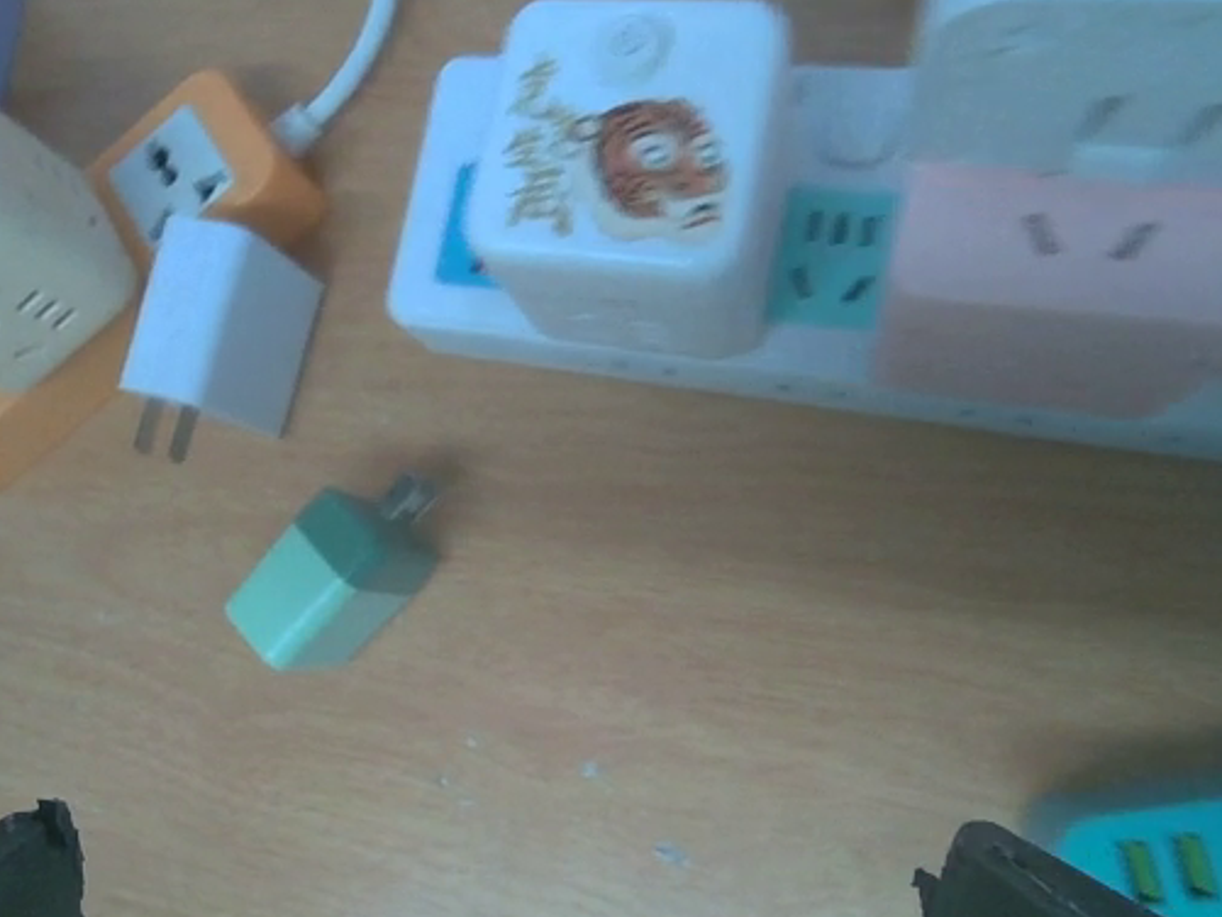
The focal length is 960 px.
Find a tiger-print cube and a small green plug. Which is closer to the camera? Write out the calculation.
Tiger-print cube: at (625, 174), depth ~ 18.1 cm
Small green plug: at (328, 584), depth ~ 24.2 cm
Depths: 18.1 < 24.2
Closer: tiger-print cube
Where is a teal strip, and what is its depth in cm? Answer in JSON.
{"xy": [1191, 857], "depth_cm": 18.9}
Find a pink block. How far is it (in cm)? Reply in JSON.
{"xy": [1064, 269], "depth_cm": 15.6}
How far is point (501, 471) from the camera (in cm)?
27.5
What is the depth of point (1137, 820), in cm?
19.2
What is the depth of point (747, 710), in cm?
24.7
